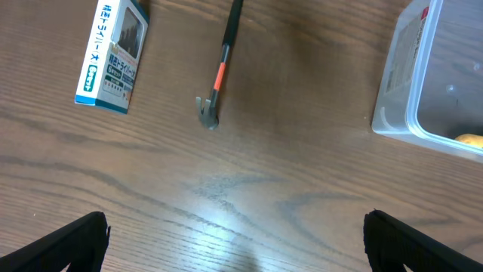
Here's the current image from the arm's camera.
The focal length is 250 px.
Is the box at pixel (121,20) beyond where the jaws end up after a 0.16 metres advance along their pointing direction?
(1) Yes
(2) No
1
Side offset from my fingertips to the box at pixel (121,20)?
(1) left: 0.130 metres
(2) right: 0.130 metres
1
Would a move to the left bring the gripper in line with the red label at pixel (425,15)?
(1) Yes
(2) No
2
By how much should the gripper move forward to bring its tips level with the red label at pixel (425,15)?
(1) 0.415 metres
(2) 0.266 metres
(3) 0.171 metres
(4) 0.648 metres
3
